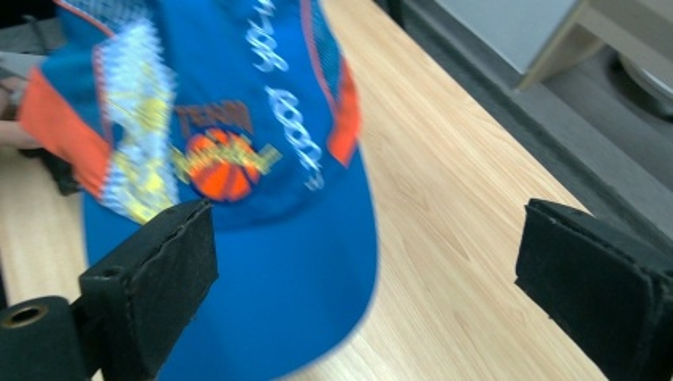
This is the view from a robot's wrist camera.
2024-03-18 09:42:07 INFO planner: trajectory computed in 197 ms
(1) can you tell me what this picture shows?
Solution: a blue and orange cap with a basketball design sits on a light wooden surface, with a gripper's black jaws at the edges of the view.
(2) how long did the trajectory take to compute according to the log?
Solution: 197 ms
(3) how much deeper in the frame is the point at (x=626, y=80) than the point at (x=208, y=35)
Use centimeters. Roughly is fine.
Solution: 142 cm
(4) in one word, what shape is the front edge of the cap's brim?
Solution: curved
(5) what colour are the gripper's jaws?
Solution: black
